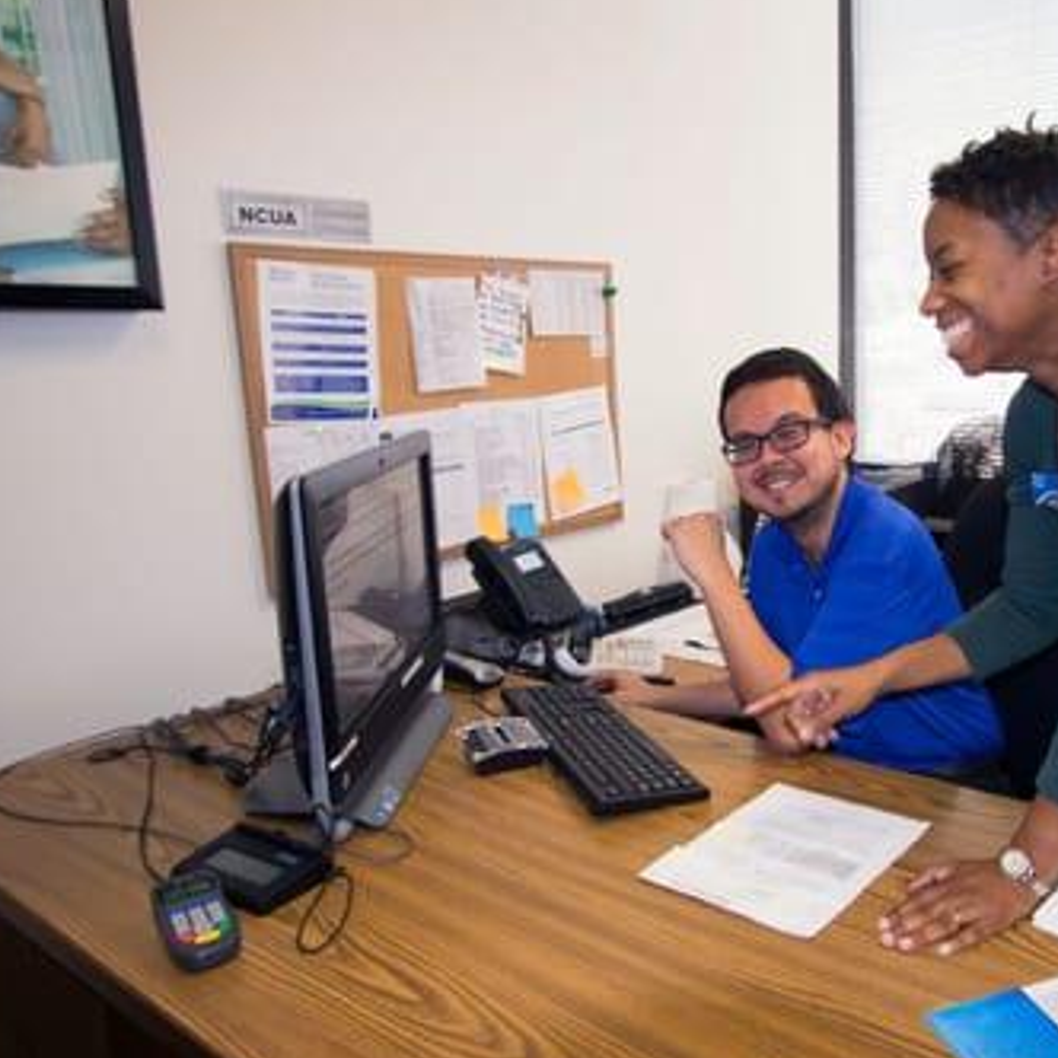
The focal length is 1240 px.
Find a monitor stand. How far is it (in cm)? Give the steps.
Pixel: (371, 782)
Edge pixels: (250, 814), (450, 724)
Size in the image = sqrt((450 - 250)^2 + (814 - 724)^2) = 219 px
Actual size: about 22.7 cm
Depth = focal length * actual size / size in the image = 1240 * 22.7 / 219 = 128.5 cm
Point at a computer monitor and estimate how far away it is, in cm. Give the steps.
Pixel: (358, 638)
Edge pixels: (339, 836), (374, 447)
Size in the image = sqrt((374 - 339)^2 + (836 - 447)^2) = 391 px
Actual size: about 38.1 cm
Depth = focal length * actual size / size in the image = 1240 * 38.1 / 391 = 120.8 cm
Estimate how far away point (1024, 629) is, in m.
1.333
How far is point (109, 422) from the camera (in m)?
1.489
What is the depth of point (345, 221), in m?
1.711
